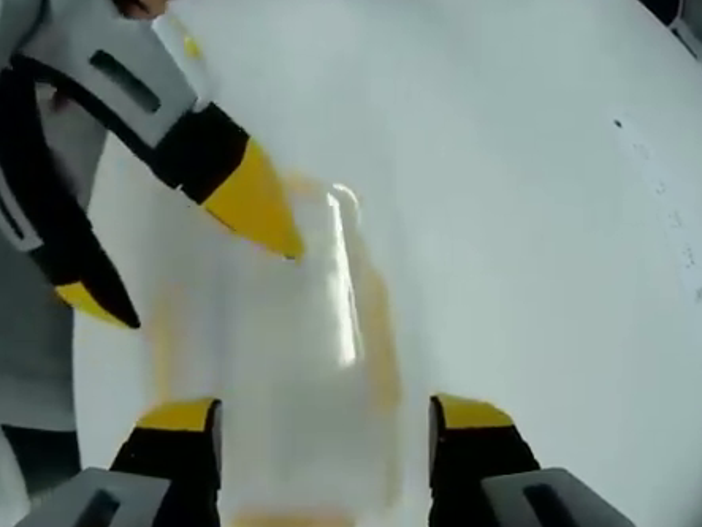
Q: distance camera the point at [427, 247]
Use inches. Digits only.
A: 9
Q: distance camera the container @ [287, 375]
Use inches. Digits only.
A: 8
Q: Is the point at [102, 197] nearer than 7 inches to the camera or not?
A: No
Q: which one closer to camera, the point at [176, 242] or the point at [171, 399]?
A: point at [171, 399]
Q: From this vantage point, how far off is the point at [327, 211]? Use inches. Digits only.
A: 10
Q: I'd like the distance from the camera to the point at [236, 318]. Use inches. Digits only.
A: 9
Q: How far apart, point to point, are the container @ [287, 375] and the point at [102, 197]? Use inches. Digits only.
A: 10
